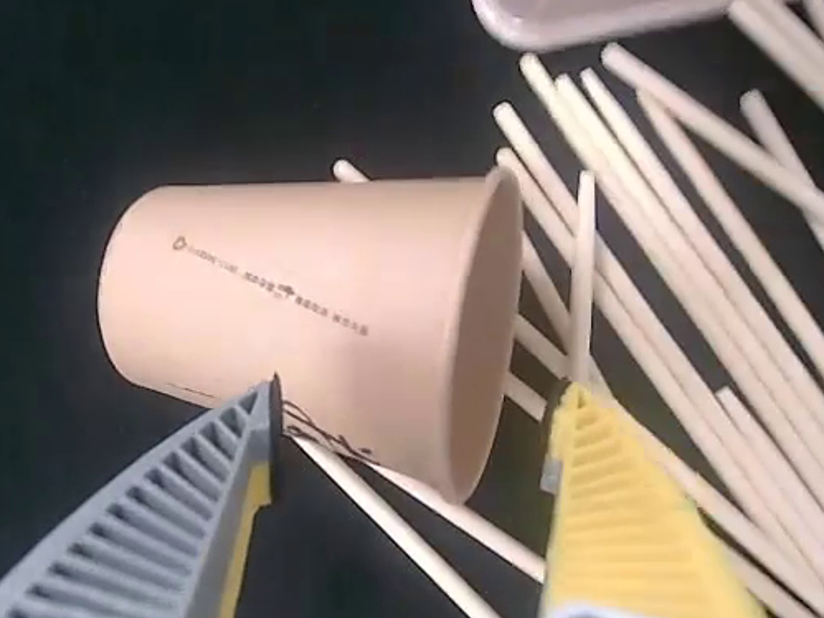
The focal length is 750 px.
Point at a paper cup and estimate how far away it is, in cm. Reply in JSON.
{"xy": [306, 321], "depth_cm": 14.5}
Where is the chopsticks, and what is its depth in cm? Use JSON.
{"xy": [710, 286], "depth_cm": 20.0}
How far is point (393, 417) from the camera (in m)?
0.140
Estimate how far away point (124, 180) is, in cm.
22.5
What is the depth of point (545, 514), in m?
0.199
